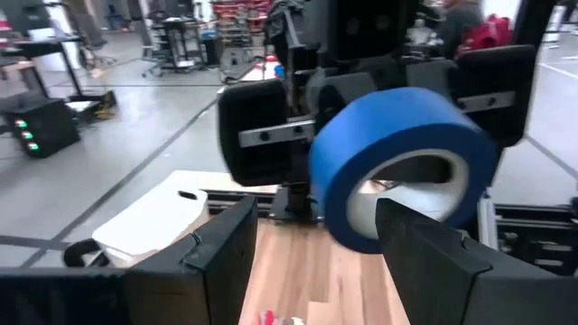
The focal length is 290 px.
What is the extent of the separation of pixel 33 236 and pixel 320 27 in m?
2.759

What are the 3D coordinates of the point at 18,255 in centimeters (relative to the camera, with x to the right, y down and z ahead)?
(-182.6, 60.2, 194.4)

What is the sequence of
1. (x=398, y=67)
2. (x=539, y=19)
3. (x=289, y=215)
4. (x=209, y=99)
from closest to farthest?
(x=398, y=67) < (x=539, y=19) < (x=289, y=215) < (x=209, y=99)

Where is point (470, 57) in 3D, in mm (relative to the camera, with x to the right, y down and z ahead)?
(112, -68, 181)

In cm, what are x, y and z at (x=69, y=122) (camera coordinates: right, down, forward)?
(-265.4, -51.5, 346.7)

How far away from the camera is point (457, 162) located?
99 millimetres

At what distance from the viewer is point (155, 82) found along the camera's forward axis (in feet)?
18.477

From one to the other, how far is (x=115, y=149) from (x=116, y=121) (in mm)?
1075

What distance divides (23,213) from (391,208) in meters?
3.189

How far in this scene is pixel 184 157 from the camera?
122.72 inches

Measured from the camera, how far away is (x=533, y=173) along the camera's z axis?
260.2 cm

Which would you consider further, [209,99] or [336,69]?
[209,99]

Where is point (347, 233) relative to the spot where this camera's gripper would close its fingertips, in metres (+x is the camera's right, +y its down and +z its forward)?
(0.012, 0.007, 0.002)

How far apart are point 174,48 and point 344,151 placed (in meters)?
6.691

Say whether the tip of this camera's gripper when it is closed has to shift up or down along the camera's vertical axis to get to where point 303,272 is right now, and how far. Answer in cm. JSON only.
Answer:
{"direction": "down", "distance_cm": 18.7}

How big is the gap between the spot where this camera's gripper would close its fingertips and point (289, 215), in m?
0.581

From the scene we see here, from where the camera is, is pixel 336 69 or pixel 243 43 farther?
pixel 243 43

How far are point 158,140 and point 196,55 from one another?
3.081 metres

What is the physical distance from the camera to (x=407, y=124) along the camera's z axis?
0.288 ft

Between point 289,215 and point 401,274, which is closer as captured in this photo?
point 401,274

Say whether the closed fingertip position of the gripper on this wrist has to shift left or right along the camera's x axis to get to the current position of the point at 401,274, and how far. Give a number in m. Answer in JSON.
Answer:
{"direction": "right", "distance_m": 0.023}

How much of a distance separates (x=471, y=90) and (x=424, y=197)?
0.367 feet

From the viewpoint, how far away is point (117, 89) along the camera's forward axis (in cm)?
532.6

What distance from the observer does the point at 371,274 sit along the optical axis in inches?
21.61

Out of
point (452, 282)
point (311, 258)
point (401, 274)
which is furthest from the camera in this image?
point (311, 258)

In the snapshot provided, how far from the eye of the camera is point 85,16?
468.1cm

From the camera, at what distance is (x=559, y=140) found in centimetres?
310.7
